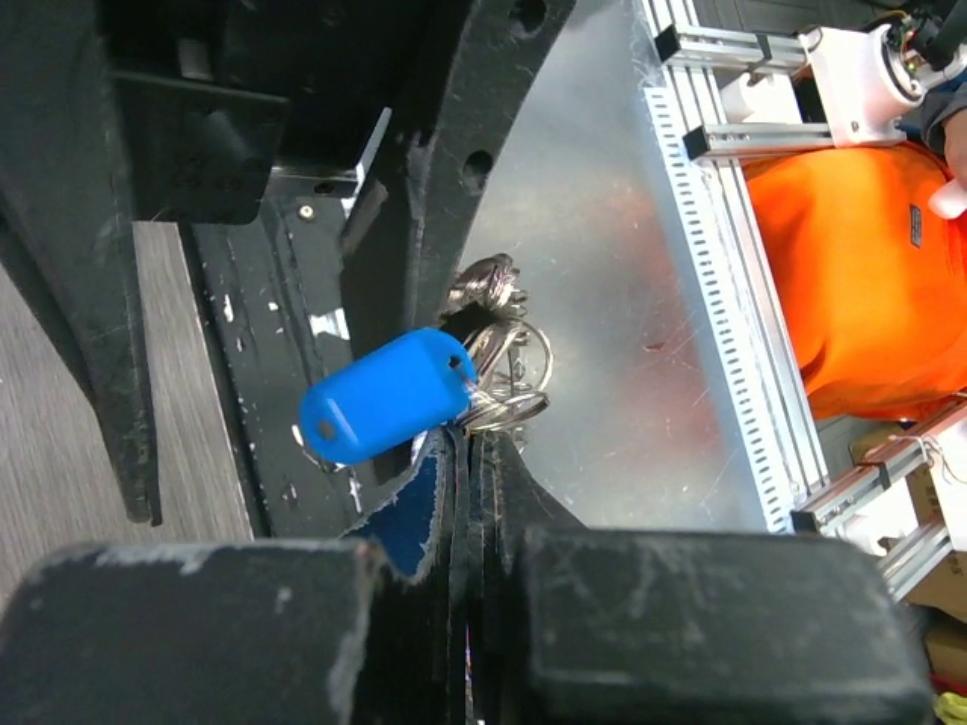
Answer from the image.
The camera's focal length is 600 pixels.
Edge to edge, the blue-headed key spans 22 mm.
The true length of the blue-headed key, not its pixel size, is 46 mm.
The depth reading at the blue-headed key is 137 mm.
